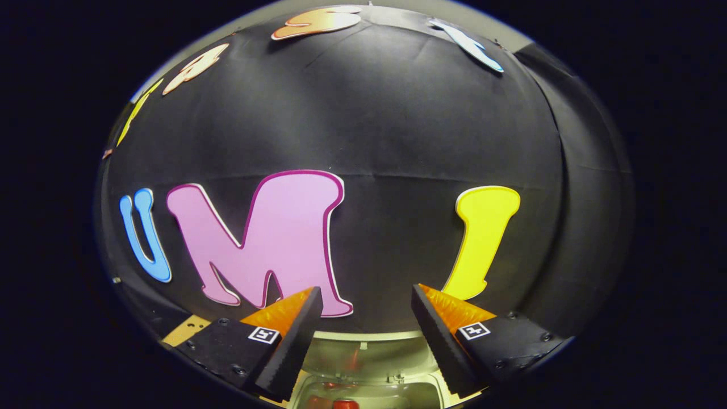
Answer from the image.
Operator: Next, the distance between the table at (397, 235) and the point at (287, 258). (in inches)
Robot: 6.6 in
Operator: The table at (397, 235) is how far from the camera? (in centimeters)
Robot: 25.4 cm
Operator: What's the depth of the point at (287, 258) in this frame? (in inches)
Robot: 9.6 in
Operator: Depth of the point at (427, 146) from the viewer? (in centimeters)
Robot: 22.8 cm
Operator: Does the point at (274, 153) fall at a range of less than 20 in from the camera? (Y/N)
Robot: Y
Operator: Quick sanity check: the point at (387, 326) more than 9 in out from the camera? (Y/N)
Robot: Y
